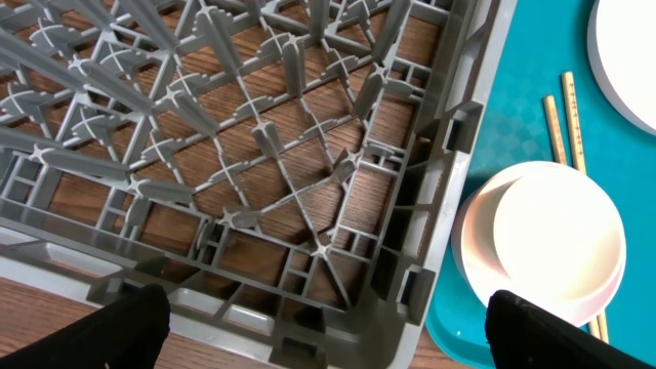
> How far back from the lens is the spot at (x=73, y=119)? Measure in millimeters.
250 millimeters.
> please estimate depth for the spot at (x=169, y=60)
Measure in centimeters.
Roughly 25.9 centimeters.
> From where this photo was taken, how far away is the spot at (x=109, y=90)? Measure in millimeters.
Depth: 203 millimeters.
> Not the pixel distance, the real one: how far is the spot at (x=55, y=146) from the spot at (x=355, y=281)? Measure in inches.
Roughly 9.6 inches in a straight line.
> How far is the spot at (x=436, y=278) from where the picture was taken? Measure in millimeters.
Looks like 171 millimeters.
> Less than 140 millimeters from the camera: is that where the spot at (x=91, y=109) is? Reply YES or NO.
NO
